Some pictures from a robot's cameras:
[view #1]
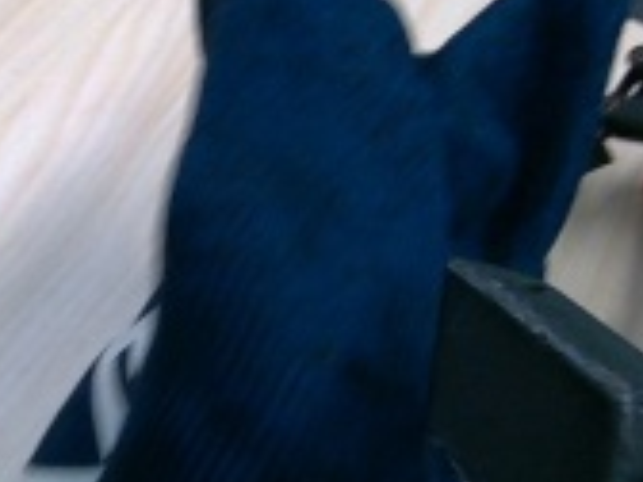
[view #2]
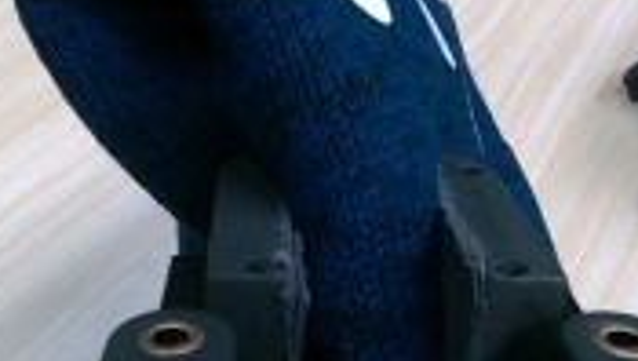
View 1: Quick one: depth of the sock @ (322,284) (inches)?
roughly 6.0 in
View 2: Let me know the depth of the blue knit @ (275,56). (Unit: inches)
roughly 3.6 in
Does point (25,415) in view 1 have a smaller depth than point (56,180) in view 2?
yes
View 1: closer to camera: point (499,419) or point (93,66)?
point (499,419)
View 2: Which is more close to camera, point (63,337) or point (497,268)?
point (497,268)
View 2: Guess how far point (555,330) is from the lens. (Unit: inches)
roughly 3.0 in
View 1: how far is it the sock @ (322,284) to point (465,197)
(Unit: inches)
roughly 2.3 in
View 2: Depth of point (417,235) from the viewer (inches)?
roughly 3.7 in
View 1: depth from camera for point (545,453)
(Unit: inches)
roughly 3.4 in
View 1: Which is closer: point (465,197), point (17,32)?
point (465,197)
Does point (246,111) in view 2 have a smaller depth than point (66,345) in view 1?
yes
